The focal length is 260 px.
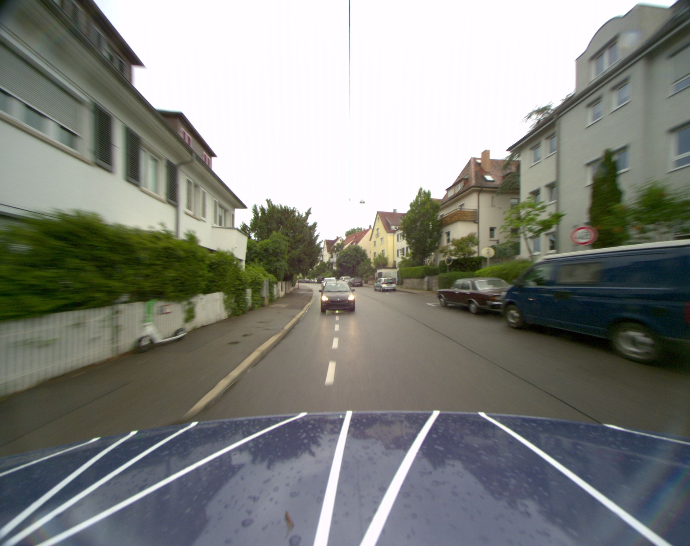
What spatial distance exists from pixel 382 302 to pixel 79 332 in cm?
1383

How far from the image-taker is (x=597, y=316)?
4760mm

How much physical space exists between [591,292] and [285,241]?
21673mm

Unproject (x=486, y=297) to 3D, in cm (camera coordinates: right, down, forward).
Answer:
(514, 90, 919)

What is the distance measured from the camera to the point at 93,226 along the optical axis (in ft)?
15.7

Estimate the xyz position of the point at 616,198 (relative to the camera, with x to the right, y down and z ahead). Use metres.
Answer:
(10.10, -2.77, 9.49)

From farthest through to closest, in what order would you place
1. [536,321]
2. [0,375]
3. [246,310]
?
[246,310], [536,321], [0,375]

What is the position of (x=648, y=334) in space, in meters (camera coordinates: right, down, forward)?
(4.89, 1.00, 4.02)

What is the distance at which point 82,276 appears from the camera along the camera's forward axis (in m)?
4.25

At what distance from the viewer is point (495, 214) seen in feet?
83.3

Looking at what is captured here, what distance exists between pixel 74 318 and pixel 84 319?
10.3 inches

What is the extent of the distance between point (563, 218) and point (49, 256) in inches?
733

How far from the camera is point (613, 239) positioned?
30.9 ft

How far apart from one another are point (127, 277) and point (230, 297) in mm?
4897

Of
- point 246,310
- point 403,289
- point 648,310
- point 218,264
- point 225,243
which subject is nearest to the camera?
point 648,310

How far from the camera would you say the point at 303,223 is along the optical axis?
1027 inches

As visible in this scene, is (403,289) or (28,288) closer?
(28,288)

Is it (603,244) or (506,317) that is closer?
(506,317)

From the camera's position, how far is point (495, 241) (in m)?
25.3

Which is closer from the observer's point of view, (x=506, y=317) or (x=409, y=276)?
(x=506, y=317)

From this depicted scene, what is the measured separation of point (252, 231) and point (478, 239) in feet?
68.3

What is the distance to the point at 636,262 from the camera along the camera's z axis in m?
4.27

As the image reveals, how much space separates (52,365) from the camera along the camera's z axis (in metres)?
3.94
